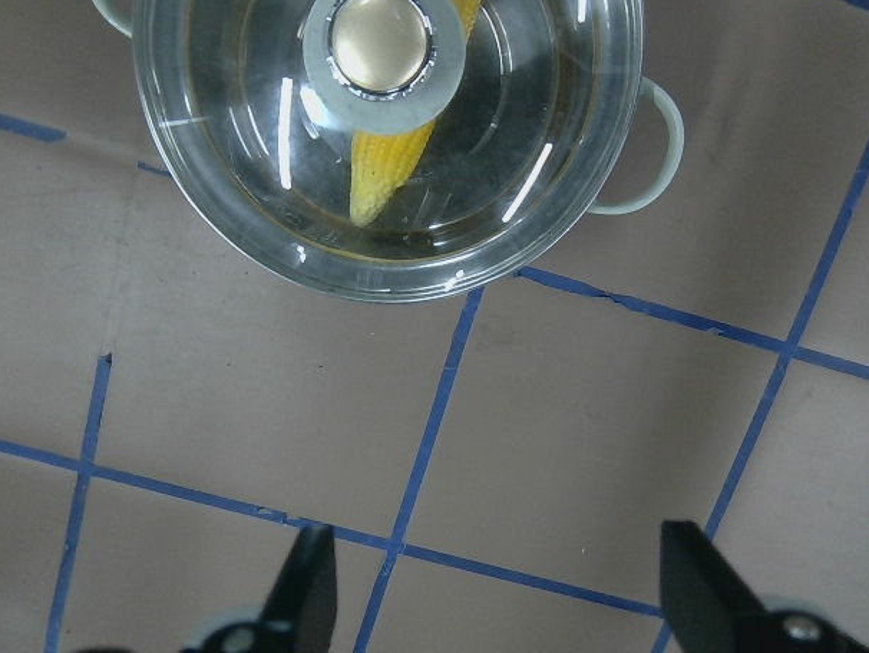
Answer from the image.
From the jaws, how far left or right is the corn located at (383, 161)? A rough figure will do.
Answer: Relative to the jaws, the side-to-side position of the corn located at (383, 161) is 5cm to the left.
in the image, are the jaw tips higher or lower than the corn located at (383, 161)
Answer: The jaw tips are lower in the image.
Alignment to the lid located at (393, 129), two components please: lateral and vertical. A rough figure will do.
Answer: The gripper is lined up with the lid located at (393, 129) once it moves 4cm to the left and 12cm up.
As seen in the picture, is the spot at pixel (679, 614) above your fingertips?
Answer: No.
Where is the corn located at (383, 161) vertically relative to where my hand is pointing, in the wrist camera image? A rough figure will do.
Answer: In the gripper frame, the vertical correction needed to align with the corn located at (383, 161) is 12cm up.
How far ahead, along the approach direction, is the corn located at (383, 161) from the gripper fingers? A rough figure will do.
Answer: Ignoring sideways offset, the corn located at (383, 161) is ahead of the fingertips along the tool axis by 22cm.
